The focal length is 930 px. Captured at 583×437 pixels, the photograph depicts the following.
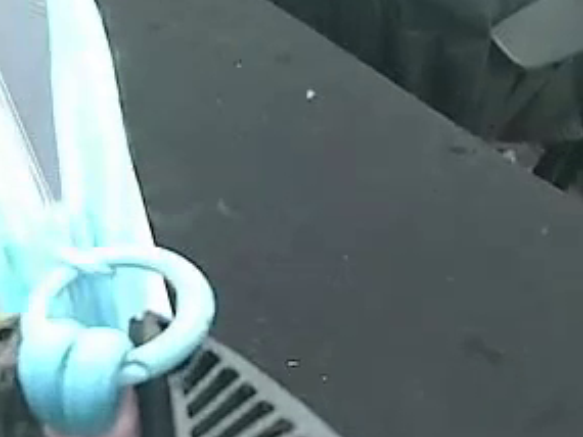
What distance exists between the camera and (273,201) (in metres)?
0.425

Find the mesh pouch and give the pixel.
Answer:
(3, 39)

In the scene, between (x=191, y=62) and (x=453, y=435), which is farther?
(x=191, y=62)

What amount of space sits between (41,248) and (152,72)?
31.8cm

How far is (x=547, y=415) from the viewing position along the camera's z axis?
390 mm

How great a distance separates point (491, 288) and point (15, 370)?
33.4 centimetres

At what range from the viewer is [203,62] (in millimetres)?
478

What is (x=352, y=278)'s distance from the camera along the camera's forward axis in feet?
1.339

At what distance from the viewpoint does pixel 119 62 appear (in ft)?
1.505

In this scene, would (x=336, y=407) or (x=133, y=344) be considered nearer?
(x=133, y=344)

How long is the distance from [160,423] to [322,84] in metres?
0.385

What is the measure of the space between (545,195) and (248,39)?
0.170 meters

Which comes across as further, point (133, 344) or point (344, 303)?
point (344, 303)

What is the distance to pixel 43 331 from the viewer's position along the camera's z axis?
11.9cm

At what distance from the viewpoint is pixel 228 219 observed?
0.409m

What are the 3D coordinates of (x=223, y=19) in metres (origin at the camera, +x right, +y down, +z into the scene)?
(-0.037, -0.110, 0.508)

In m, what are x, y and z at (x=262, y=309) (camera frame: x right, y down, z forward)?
(-0.012, 0.037, 0.383)

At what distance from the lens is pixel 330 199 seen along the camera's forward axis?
1.435ft
